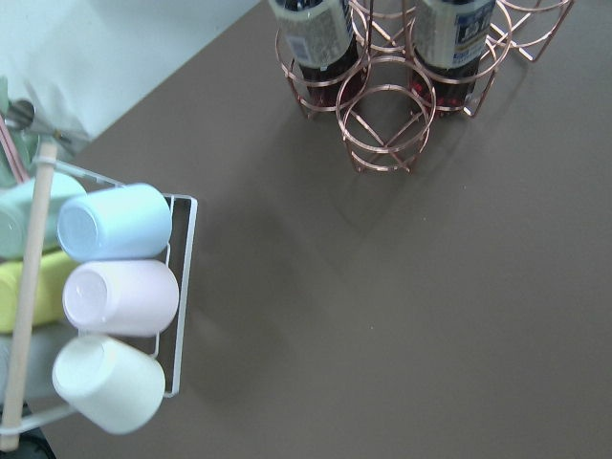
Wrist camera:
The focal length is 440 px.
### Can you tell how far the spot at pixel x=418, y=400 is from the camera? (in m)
0.451 m

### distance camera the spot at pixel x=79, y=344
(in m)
0.347 m

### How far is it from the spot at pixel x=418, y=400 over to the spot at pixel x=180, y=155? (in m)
0.375 m

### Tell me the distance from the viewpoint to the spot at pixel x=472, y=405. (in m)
0.442 m

